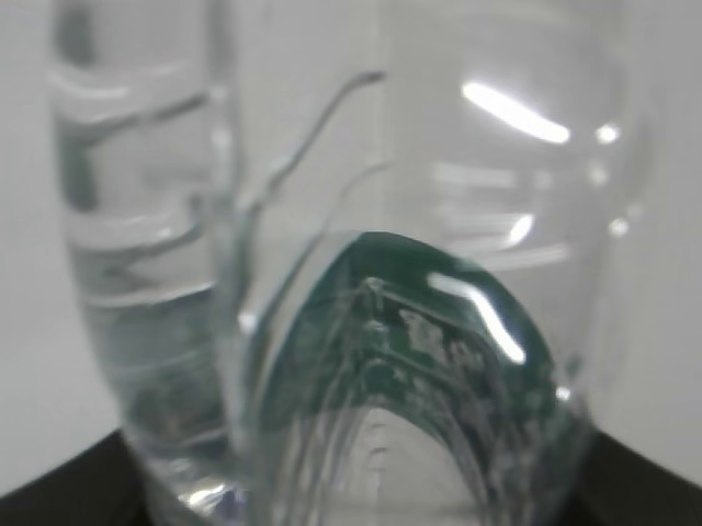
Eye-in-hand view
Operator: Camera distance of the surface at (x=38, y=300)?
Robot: 12.1 in
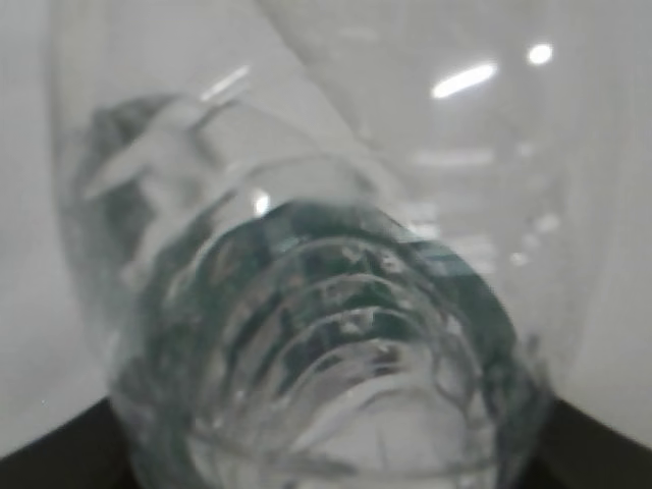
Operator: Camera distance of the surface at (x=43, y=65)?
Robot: 12.6 in
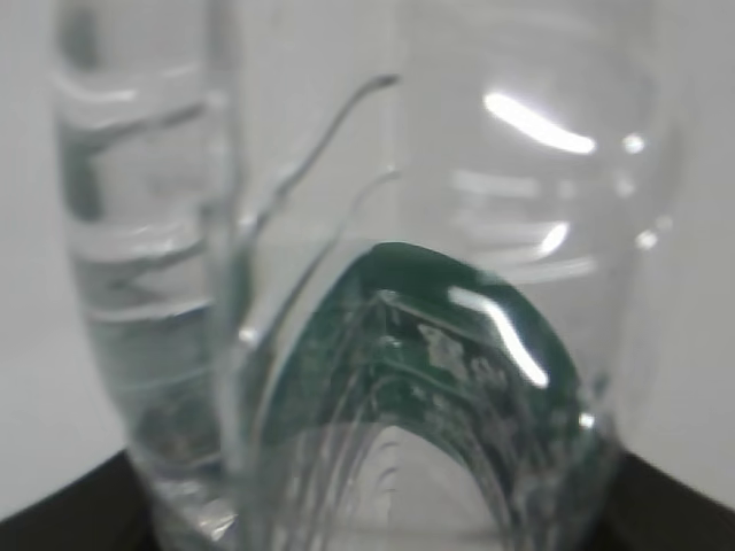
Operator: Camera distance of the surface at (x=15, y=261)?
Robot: 11.4 in
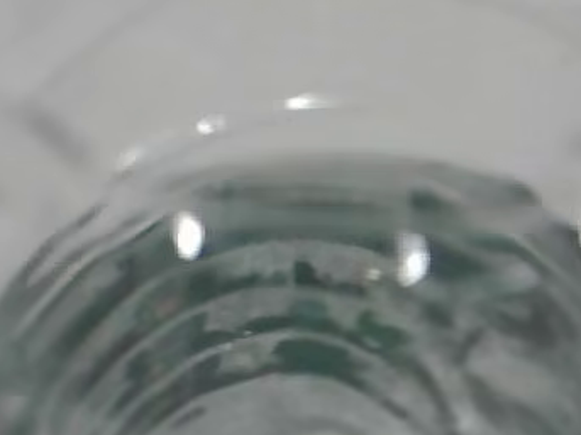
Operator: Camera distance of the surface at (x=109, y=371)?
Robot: 7.4 in
